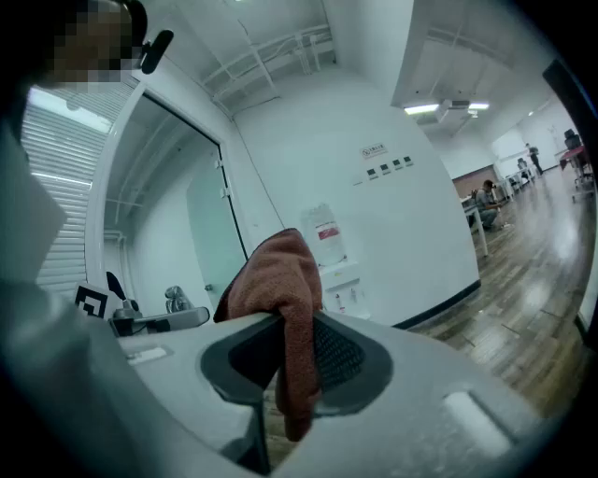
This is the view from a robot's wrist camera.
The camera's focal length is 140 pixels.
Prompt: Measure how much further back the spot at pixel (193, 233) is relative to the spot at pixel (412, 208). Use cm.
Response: 51.4 centimeters

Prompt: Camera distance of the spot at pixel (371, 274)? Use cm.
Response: 107.3 centimeters

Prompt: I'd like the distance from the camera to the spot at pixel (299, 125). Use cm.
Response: 120.4 centimeters

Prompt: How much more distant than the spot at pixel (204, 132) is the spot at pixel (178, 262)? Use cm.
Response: 67.8 centimeters

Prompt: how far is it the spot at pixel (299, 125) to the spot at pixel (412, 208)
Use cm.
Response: 133.3 centimeters

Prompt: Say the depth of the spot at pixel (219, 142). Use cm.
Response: 111.0 centimeters

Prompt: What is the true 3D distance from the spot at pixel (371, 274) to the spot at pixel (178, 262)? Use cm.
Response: 234.0 centimeters

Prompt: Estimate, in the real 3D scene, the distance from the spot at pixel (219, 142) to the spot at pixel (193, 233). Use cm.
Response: 109.2 centimeters

